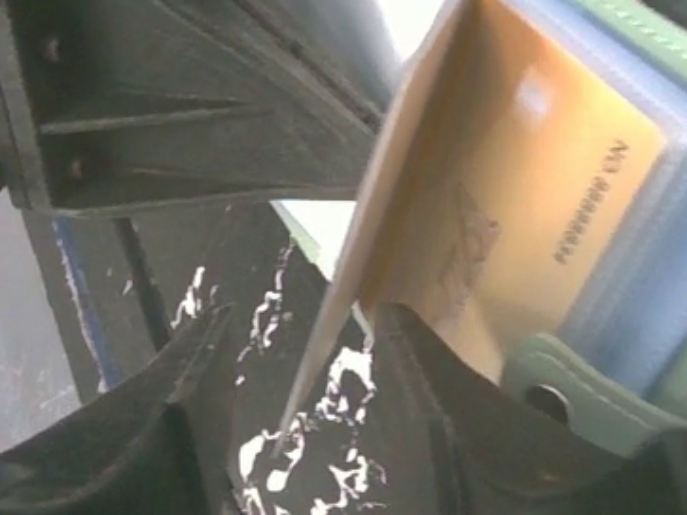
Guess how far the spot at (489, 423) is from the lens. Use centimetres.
8.8 centimeters
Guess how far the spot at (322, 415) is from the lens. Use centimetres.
24.7 centimeters
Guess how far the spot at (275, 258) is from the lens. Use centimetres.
25.6 centimeters
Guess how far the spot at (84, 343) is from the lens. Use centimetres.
44.1 centimeters
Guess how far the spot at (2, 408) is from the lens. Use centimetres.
68.2 centimeters
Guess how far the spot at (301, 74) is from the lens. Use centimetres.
17.0 centimeters
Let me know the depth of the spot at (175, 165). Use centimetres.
18.3 centimeters
